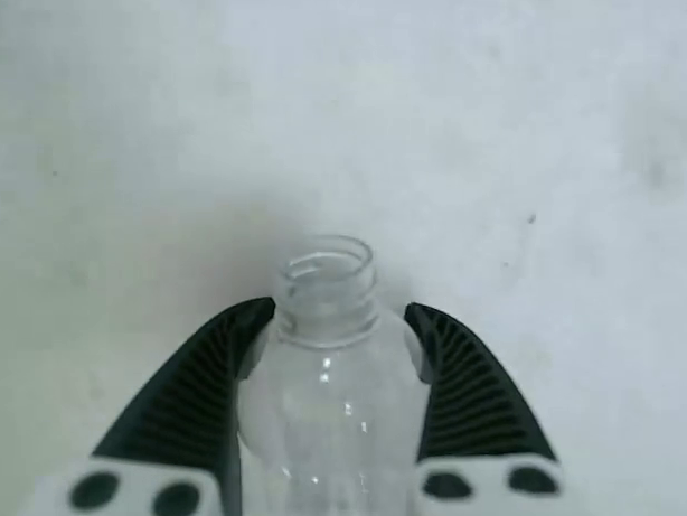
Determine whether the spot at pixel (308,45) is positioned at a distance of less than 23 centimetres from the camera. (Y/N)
Y.
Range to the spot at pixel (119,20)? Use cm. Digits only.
10
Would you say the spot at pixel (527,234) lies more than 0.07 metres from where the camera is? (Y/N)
Y.
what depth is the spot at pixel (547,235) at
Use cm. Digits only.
12
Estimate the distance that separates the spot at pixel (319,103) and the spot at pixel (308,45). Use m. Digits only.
0.01
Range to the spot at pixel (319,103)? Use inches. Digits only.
4
